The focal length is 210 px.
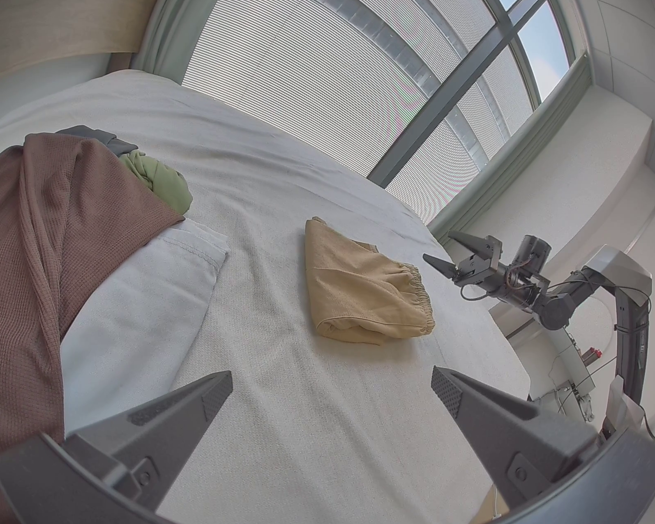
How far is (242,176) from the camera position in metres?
0.411

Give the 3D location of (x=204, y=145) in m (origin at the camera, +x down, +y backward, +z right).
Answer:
(-0.262, -0.402, -0.275)

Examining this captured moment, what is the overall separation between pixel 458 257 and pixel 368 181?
1.242 meters

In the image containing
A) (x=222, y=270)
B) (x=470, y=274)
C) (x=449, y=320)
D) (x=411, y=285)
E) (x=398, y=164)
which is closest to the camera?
(x=222, y=270)

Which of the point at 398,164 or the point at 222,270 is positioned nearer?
the point at 222,270

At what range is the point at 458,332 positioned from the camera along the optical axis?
0.521m

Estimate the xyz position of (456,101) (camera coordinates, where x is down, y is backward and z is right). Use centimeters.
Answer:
(-105.4, -105.6, 84.1)

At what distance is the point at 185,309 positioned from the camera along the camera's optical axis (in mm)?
171

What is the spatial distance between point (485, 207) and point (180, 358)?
2.292 m

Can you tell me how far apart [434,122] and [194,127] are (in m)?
1.381

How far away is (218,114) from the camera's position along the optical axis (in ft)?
2.016

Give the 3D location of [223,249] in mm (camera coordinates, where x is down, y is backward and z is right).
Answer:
(-16, -245, -128)

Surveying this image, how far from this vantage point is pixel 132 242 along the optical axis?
153 millimetres

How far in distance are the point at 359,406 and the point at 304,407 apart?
75 millimetres

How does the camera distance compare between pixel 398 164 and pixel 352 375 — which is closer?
pixel 352 375

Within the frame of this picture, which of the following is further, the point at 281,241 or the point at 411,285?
the point at 411,285

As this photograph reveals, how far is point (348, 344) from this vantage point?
0.932ft

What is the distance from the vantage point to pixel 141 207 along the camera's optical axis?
17.5cm

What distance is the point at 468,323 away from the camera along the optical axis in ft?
2.023

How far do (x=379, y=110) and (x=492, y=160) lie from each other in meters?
1.091

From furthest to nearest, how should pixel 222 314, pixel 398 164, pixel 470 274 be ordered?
pixel 398 164
pixel 470 274
pixel 222 314

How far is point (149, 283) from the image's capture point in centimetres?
14.9

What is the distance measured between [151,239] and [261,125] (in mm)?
862
